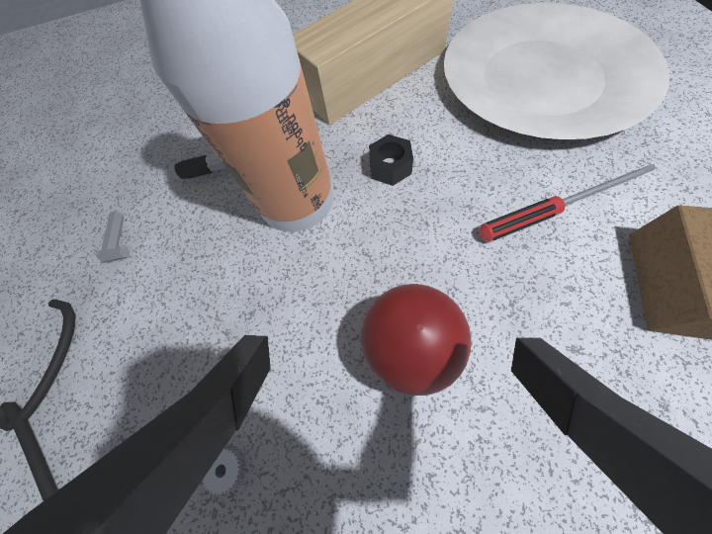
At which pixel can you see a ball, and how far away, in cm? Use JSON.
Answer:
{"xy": [415, 339], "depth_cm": 12.2}

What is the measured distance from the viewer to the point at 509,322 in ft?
0.57

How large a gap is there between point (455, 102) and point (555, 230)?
0.468 feet

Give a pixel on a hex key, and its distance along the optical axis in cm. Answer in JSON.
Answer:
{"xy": [113, 239], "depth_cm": 22.1}

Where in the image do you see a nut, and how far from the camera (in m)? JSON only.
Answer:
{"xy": [391, 151], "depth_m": 0.227}

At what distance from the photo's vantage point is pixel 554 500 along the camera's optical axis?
0.462ft

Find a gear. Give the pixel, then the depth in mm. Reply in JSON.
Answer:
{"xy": [231, 475], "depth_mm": 151}

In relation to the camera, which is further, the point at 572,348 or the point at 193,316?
the point at 193,316

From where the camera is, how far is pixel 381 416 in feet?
0.53

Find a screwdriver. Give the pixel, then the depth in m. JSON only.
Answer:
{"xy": [546, 209], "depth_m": 0.187}

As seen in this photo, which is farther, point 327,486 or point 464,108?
point 464,108

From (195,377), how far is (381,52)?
282 mm

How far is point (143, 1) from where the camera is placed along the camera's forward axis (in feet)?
0.33

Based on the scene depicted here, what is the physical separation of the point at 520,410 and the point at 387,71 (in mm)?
279

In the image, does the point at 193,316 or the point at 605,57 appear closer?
the point at 193,316

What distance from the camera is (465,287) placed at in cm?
18.6

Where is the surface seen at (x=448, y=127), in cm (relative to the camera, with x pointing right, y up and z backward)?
(7.9, 12.0, -24.1)

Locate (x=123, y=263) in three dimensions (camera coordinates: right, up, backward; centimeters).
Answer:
(-18.1, 0.3, -21.9)

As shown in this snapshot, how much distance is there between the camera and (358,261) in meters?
0.20

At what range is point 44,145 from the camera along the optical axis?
0.28 m

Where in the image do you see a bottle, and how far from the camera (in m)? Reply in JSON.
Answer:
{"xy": [245, 100], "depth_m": 0.118}

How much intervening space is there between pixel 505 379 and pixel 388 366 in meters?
0.08

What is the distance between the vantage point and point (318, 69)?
0.21 metres
